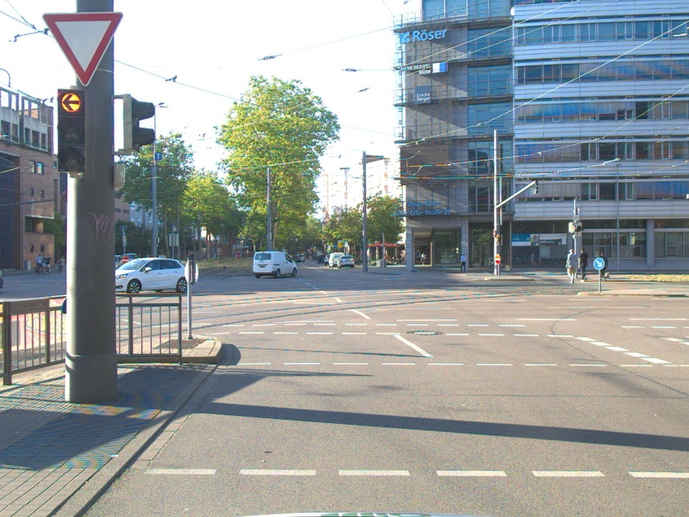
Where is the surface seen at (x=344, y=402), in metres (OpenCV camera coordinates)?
(0.00, 1.48, 7.55)

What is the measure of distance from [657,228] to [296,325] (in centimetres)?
5309

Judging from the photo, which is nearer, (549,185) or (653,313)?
(653,313)

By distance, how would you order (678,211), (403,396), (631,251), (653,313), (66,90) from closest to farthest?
(66,90) < (403,396) < (653,313) < (678,211) < (631,251)

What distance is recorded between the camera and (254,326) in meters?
15.7

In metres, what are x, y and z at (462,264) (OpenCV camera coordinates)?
(10.43, 0.52, 61.69)

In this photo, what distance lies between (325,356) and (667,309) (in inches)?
516

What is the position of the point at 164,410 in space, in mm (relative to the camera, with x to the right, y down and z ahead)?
(-1791, 1443, 6908)

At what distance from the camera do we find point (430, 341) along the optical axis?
12742 millimetres

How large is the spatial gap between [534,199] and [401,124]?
1377 centimetres

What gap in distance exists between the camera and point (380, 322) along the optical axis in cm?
1615

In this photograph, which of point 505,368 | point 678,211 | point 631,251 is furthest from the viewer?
point 631,251

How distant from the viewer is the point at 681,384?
873 cm

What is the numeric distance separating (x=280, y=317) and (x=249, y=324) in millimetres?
2061

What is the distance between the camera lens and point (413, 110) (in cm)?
6354

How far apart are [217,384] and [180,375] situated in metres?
0.70

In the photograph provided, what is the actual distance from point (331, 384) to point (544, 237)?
57.1 metres

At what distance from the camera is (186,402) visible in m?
7.39

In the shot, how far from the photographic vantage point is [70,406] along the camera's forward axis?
714cm

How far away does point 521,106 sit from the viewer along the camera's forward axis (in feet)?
199

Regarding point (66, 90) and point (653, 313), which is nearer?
point (66, 90)

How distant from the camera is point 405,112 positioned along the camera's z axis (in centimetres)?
6375

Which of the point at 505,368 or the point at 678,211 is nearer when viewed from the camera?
the point at 505,368
